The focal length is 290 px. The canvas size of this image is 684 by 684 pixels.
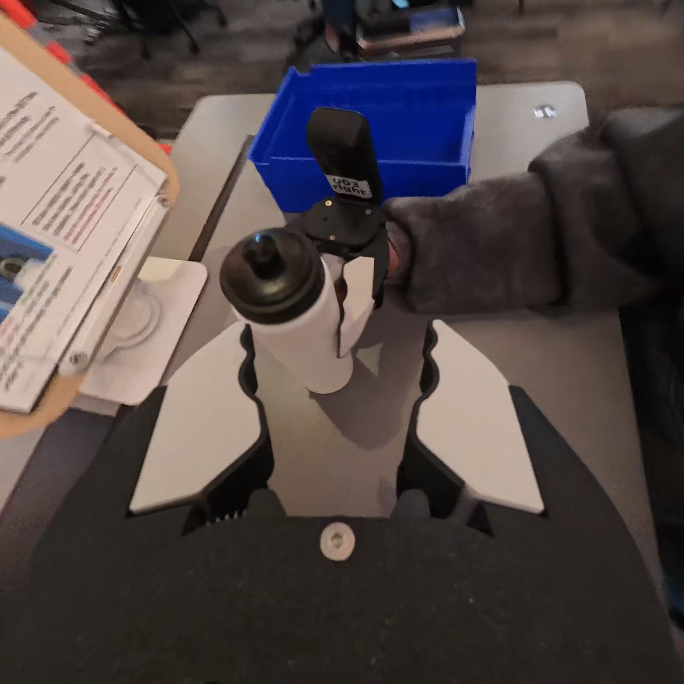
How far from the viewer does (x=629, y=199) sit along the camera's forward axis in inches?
11.49

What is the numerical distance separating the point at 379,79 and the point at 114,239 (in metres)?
0.443

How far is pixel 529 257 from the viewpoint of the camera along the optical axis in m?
0.328

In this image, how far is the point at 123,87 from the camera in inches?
81.92

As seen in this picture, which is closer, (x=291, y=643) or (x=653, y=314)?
(x=291, y=643)

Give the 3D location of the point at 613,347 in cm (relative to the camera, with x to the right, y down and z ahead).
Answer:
(31.0, 0.6, 32.8)

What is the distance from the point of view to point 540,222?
1.043ft

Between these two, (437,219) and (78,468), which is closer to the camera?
(437,219)

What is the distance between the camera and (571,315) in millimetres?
346

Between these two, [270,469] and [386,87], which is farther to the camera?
[386,87]

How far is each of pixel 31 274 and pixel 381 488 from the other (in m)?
0.383

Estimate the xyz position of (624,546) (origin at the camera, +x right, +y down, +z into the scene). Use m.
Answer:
(0.051, 0.037, 0.052)

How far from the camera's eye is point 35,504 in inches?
13.62

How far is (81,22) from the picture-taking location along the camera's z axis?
2553mm

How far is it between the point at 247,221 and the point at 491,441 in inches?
19.96

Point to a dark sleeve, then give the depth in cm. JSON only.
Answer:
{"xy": [499, 240], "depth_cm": 32.2}

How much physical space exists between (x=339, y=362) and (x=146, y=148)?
1.102ft

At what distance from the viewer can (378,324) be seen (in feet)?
1.240
